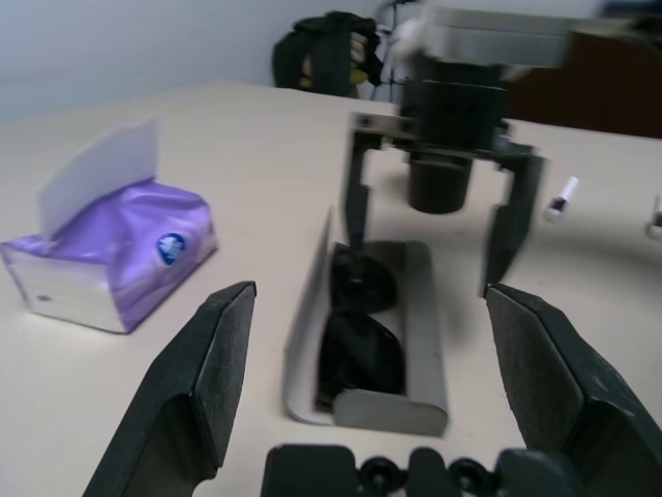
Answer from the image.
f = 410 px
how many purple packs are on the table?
just one
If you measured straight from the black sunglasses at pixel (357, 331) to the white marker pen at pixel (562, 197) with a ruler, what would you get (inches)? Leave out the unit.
11.8
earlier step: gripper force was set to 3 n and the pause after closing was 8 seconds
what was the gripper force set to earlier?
3 n
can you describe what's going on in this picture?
a robot gripper is reaching down over dark sunglasses in an open case on a pale table, with a purple and white pack off to the left.
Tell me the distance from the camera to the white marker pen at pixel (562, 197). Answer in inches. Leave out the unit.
16.2
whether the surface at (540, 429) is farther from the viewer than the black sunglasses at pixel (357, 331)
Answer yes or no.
No
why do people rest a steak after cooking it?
resting lets the juices settle back into the meat so fewer run out when you cut it.
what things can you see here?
there's a pair of black sunglasses in an open grey case, a purple and white pack, some white pens, a dark bag or bundle at the back and robot grippers.
